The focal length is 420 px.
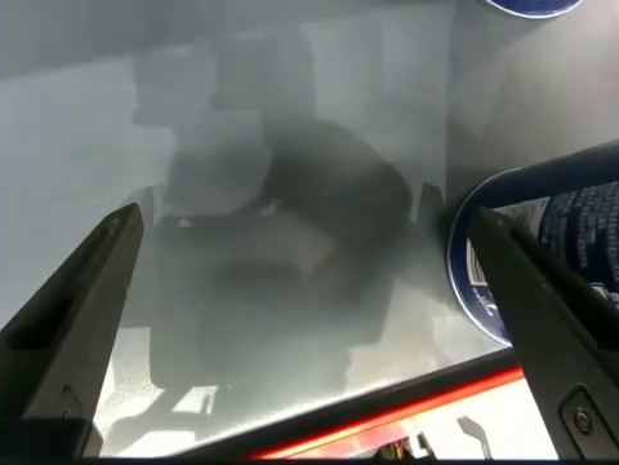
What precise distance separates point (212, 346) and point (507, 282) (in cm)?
9.1

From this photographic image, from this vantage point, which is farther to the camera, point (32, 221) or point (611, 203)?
point (32, 221)

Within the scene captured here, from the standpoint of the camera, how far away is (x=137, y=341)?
13.4cm

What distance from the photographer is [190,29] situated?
15.0cm

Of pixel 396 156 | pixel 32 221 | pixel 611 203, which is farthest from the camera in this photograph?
pixel 396 156

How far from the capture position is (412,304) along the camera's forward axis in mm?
152

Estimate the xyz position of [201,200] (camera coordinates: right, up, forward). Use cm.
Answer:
(-3.8, 1.1, 14.4)

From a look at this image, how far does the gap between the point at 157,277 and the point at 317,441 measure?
0.252 ft

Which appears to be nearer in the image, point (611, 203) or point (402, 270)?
point (611, 203)

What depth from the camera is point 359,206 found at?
0.503 feet

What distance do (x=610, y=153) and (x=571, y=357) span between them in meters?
0.057

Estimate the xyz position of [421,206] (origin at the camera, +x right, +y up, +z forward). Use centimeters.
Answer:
(4.0, 0.9, 15.8)

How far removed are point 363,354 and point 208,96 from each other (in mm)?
106

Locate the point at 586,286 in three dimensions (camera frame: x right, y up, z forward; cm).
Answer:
(6.0, -1.2, 9.6)

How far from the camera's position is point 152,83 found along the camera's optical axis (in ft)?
0.476

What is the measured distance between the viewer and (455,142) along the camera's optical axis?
0.162 m

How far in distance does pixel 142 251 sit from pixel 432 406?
0.113 metres

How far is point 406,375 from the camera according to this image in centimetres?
14.9

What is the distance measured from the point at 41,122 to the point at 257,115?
74mm

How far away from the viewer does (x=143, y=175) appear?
0.141 m

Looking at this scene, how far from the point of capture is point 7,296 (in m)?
0.129

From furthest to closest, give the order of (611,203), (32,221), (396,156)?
(396,156) > (32,221) > (611,203)

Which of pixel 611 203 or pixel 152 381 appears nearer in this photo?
pixel 611 203
